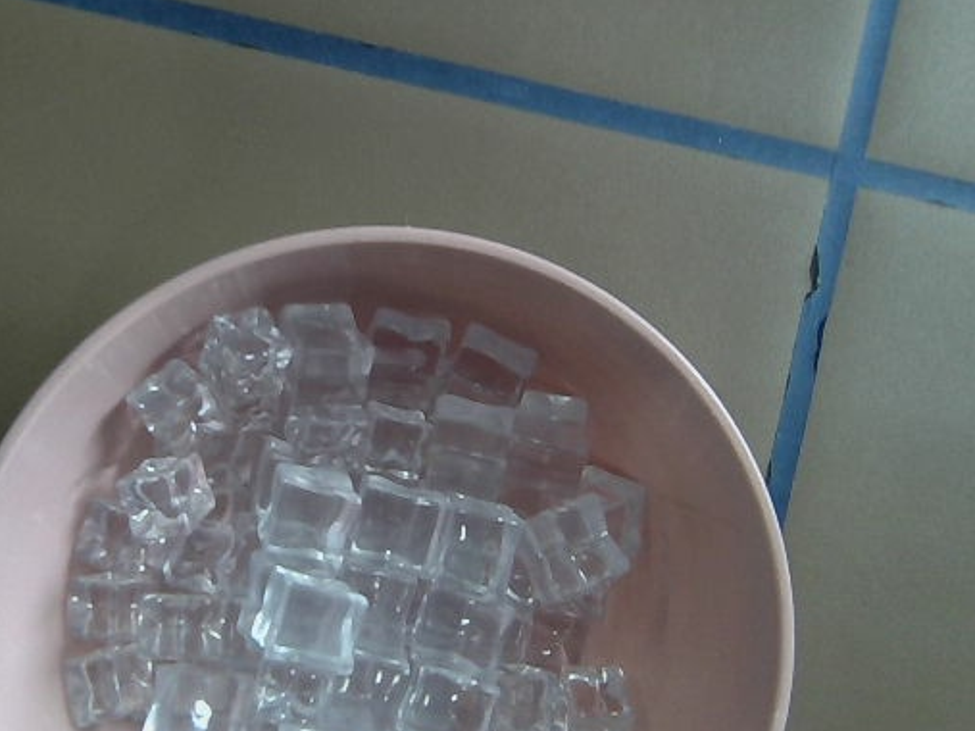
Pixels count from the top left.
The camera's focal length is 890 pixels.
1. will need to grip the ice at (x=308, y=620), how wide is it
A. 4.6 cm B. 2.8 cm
B
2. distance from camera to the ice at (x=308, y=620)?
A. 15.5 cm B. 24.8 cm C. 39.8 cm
B
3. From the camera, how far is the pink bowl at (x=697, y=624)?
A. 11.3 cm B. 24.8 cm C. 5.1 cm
B
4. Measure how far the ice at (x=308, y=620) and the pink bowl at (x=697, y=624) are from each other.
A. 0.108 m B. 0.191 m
A
